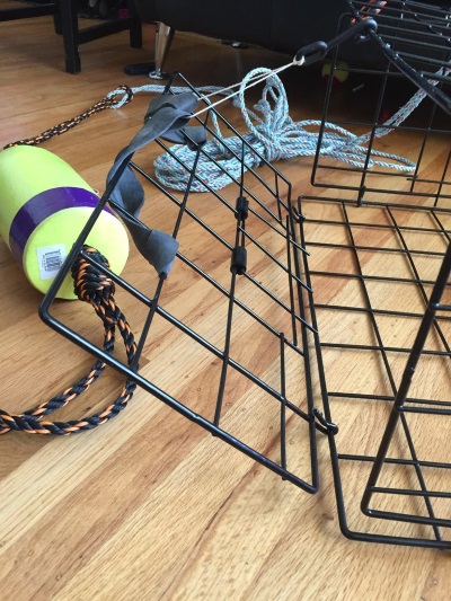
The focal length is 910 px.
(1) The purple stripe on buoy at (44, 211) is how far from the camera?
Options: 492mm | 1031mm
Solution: 1031mm
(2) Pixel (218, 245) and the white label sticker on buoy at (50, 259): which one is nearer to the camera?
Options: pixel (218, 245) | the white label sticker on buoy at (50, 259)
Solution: the white label sticker on buoy at (50, 259)
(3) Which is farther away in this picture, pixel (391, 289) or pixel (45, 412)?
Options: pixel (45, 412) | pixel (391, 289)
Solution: pixel (391, 289)
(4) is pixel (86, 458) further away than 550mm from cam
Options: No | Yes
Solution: Yes
